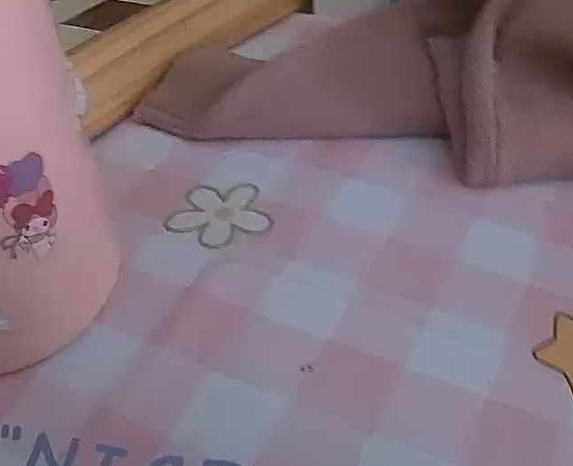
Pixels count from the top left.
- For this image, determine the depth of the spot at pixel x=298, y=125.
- 28.7 centimetres
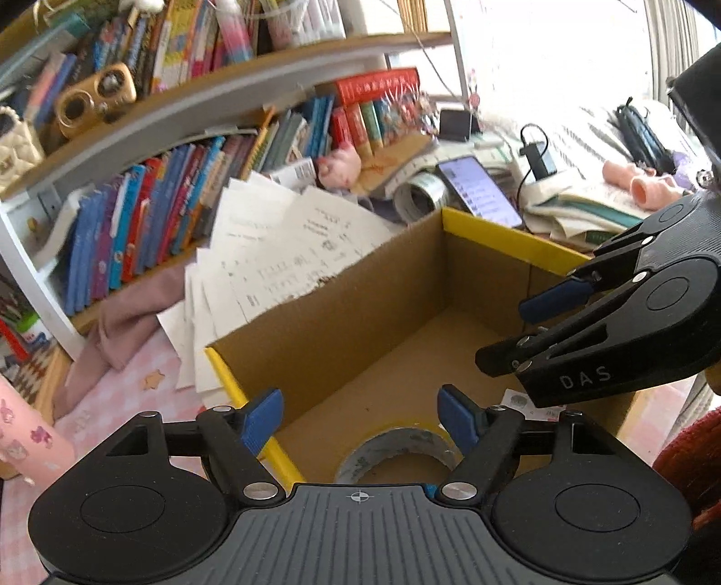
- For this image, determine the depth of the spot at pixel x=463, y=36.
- 55.5 centimetres
